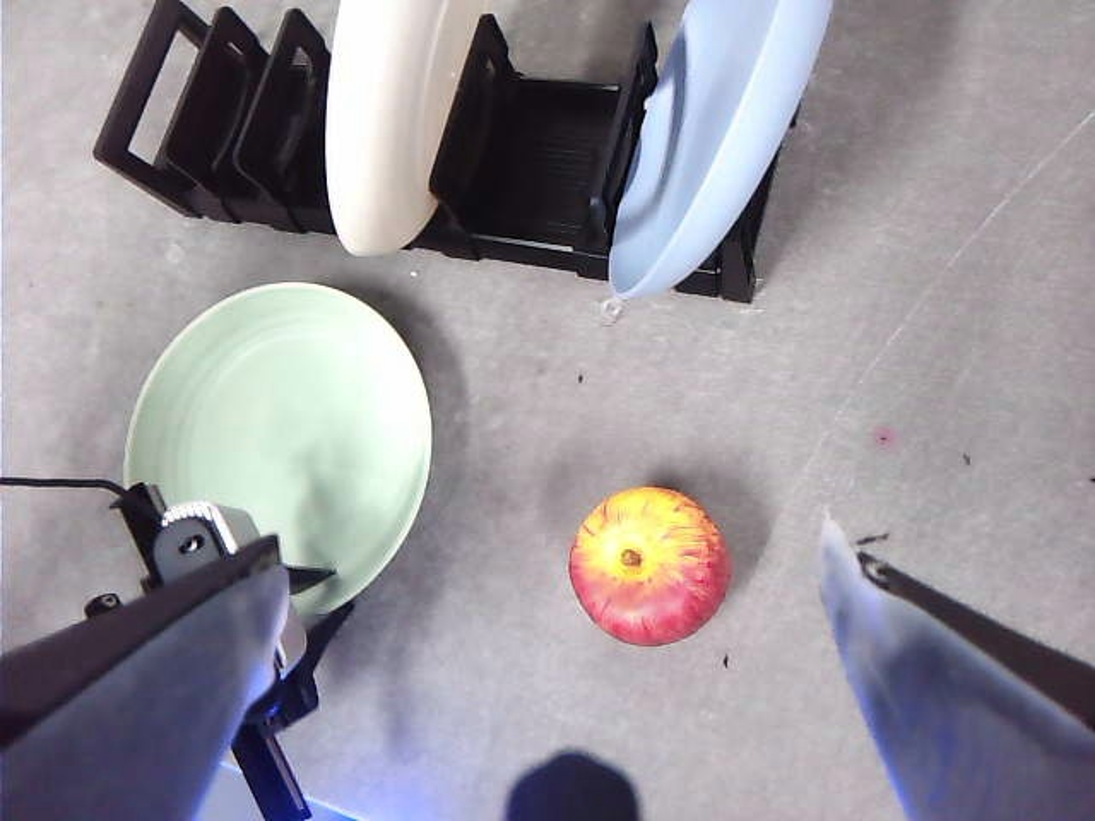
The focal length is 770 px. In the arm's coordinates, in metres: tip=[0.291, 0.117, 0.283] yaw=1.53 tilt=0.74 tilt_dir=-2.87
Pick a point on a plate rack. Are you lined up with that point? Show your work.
Plate rack: pixel (532, 163)
Spot straight below the gripper: (692, 625)
Offset right in the picture ≈ -0.087 m
Offset up in the picture ≈ 0.272 m
Picture right, in the arm's axes = (cos(yaw), sin(yaw)) = (cos(1.53), sin(1.53)) = (0.041, 0.999)
Picture up, in the arm's axes = (-sin(yaw), cos(yaw)) = (-0.999, 0.041)
Move = offset right * picture right + offset up * picture up = -0.087 * (0.041, 0.999) + 0.272 * (-0.999, 0.041) = (-0.275, -0.076) m
Target = tip + move = (0.291, 0.117) + (-0.275, -0.076) = (0.016, 0.041) m
Distance to move = sqrt((-0.275)^2 + (-0.076)^2) = 0.285 m
Lined up (within 0.02 m)? 0.285 >= 0.02, so no
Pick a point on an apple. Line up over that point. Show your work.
Apple: pixel (651, 567)
Spot straight below the gripper: (692, 625)
Offset right in the picture ≈ -0.016 m
Offset up in the picture ≈ 0.023 m
Picture right, in the arm's axes = (cos(yaw), sin(yaw)) = (cos(1.53), sin(1.53)) = (0.041, 0.999)
Picture up, in the arm's axes = (-sin(yaw), cos(yaw)) = (-0.999, 0.041)
Move = offset right * picture right + offset up * picture up = -0.016 * (0.041, 0.999) + 0.023 * (-0.999, 0.041) = (-0.024, -0.015) m
Target = tip + move = (0.291, 0.117) + (-0.024, -0.015) = (0.267, 0.102) m
Distance to move = sqrt((-0.024)^2 + (-0.015)^2) = 0.028 m
Lined up before moving (within 0.02 m)? 0.028 >= 0.02, so no
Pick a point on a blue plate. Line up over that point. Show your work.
Blue plate: pixel (719, 139)
Spot straight below the gripper: (692, 625)
Offset right in the picture ≈ 0.027 m
Offset up in the picture ≈ 0.161 m
Picture right, in the arm's axes = (cos(yaw), sin(yaw)) = (cos(1.53), sin(1.53)) = (0.041, 0.999)
Picture up, in the arm's axes = (-sin(yaw), cos(yaw)) = (-0.999, 0.041)
Move = offset right * picture right + offset up * picture up = 0.027 * (0.041, 0.999) + 0.161 * (-0.999, 0.041) = (-0.160, 0.034) m
Target = tip + move = (0.291, 0.117) + (-0.160, 0.034) = (0.131, 0.151) m
Distance to move = sqrt((-0.160)^2 + 0.034^2) = 0.164 m
Lined up before moving (within 0.02 m)? 0.164 >= 0.02, so no
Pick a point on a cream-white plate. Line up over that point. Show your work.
Cream-white plate: pixel (385, 120)
Spot straight below the gripper: (692, 625)
Offset right in the picture ≈ -0.105 m
Offset up in the picture ≈ 0.195 m
Picture right, in the arm's axes = (cos(yaw), sin(yaw)) = (cos(1.53), sin(1.53)) = (0.041, 0.999)
Picture up, in the arm's axes = (-sin(yaw), cos(yaw)) = (-0.999, 0.041)
Move = offset right * picture right + offset up * picture up = -0.105 * (0.041, 0.999) + 0.195 * (-0.999, 0.041) = (-0.199, -0.097) m
Target = tip + move = (0.291, 0.117) + (-0.199, -0.097) = (0.092, 0.020) m
Distance to move = sqrt((-0.199)^2 + (-0.097)^2) = 0.221 m
Lined up before moving (within 0.02 m)? 0.221 >= 0.02, so no
